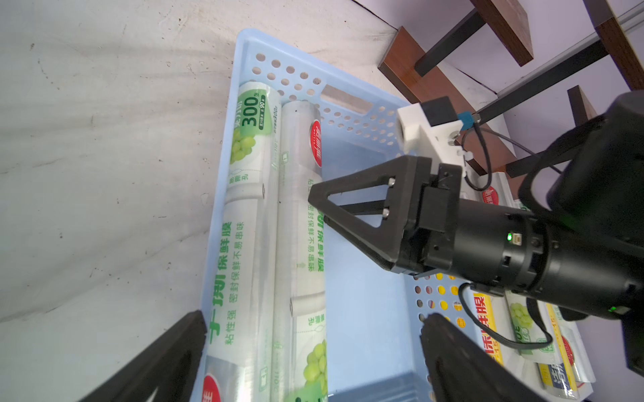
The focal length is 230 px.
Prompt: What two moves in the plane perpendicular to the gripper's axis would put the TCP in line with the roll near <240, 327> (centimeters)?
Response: left by 5.3 cm, then down by 5.8 cm

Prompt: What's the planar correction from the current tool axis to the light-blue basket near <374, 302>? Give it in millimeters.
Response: right by 69 mm, then down by 140 mm

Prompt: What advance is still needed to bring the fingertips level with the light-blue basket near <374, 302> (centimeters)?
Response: 12.7 cm

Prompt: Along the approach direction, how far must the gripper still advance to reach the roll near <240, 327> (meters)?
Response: 0.040 m

